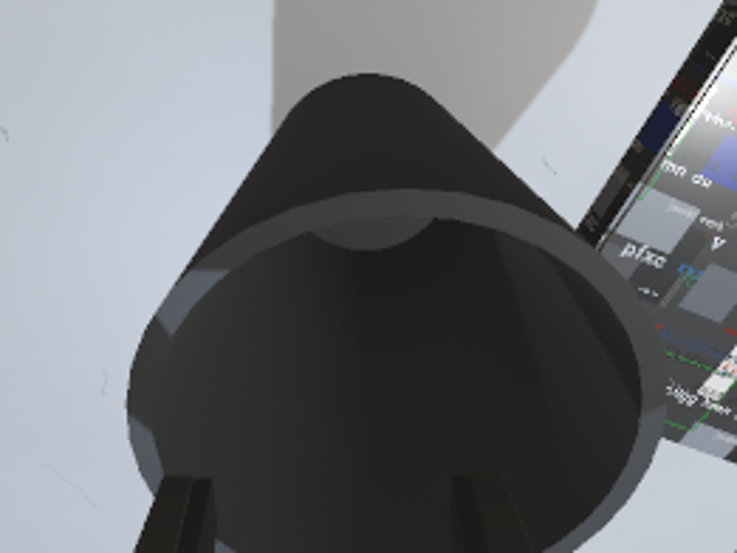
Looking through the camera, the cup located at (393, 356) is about 14.0 centimetres away.
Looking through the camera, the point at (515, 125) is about 16.1 centimetres away.
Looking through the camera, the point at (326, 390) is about 13.0 centimetres away.
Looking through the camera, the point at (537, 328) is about 11.5 centimetres away.
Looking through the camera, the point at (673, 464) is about 21.7 centimetres away.
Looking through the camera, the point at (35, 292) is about 17.7 centimetres away.
